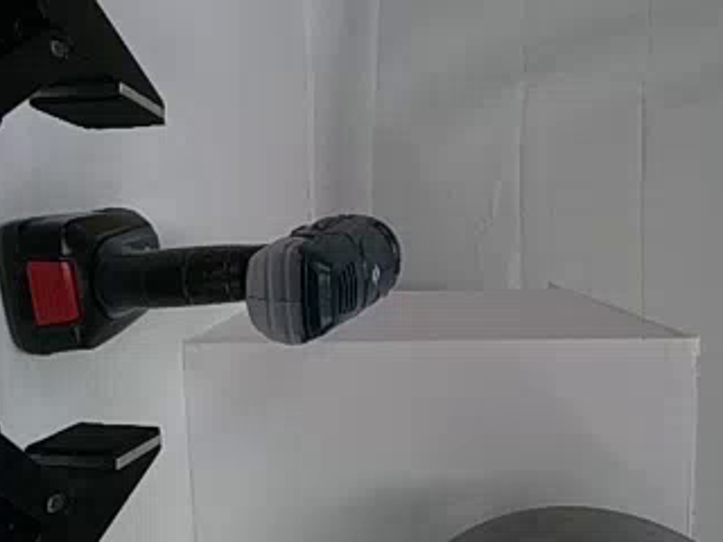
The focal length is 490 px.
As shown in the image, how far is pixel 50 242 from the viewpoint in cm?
22.1

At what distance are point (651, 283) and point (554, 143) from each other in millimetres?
334

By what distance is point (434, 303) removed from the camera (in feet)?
1.85

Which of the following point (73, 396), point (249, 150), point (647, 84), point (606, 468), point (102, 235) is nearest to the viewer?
point (102, 235)

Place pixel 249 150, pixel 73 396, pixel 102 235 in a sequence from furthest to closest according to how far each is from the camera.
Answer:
pixel 249 150
pixel 73 396
pixel 102 235

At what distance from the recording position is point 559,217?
0.93m

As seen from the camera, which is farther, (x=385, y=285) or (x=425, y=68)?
(x=425, y=68)

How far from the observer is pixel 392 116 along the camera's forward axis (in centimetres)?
94.2

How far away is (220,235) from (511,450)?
33.2 centimetres

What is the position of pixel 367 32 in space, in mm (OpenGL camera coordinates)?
(12, 457, -935)

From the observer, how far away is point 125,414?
32.1 cm

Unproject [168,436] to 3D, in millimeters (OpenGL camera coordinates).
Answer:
(-146, -126, -373)

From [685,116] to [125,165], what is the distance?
38.89 inches

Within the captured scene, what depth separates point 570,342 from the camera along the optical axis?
36.9cm

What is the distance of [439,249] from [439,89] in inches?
12.13

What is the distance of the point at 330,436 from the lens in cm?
39.2

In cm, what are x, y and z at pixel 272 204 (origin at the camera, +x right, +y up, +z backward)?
(-12.1, 9.1, -67.4)

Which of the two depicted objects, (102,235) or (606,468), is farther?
(606,468)

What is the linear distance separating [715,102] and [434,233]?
1.924 ft

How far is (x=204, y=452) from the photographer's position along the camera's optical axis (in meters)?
0.40

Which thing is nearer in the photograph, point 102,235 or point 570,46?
point 102,235

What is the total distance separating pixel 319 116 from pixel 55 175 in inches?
28.89

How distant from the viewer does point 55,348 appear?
234mm
